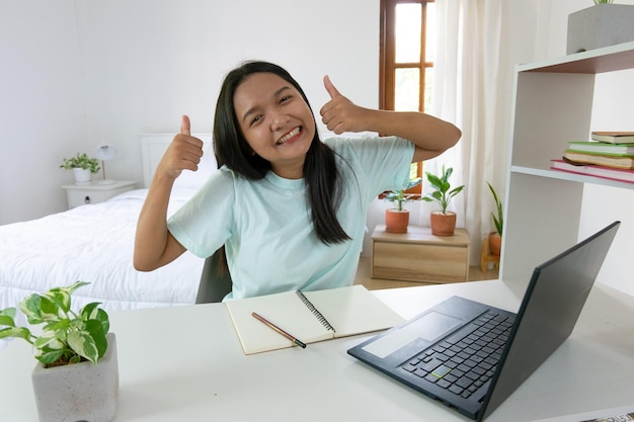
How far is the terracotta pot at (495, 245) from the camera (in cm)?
323.0
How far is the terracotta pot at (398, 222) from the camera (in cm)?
325.2
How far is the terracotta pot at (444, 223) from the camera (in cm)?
315.4
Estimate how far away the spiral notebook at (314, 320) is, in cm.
87.8
